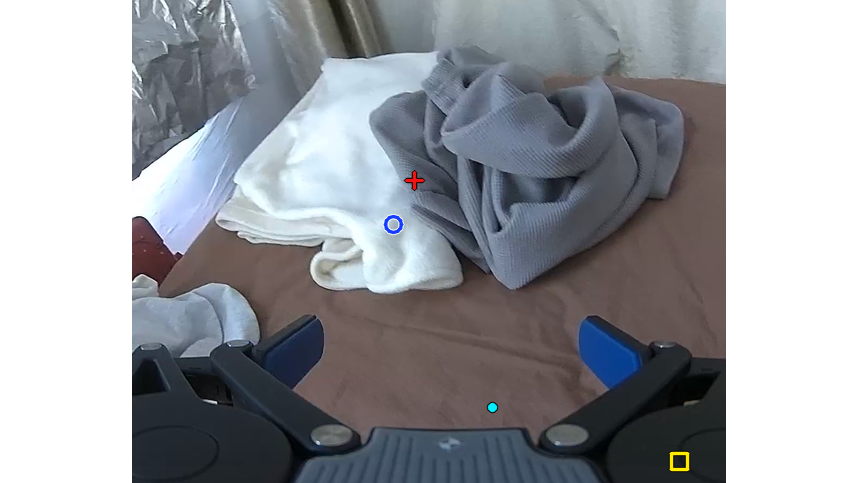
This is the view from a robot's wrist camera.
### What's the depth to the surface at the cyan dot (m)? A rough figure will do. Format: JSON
{"answer_m": 0.25}

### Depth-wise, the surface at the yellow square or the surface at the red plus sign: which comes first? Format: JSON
{"answer": "surface at the yellow square"}

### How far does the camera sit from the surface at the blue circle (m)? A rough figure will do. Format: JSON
{"answer_m": 0.31}

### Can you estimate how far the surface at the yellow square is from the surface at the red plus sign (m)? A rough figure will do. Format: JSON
{"answer_m": 0.28}

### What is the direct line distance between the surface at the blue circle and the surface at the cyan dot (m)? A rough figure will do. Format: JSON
{"answer_m": 0.15}

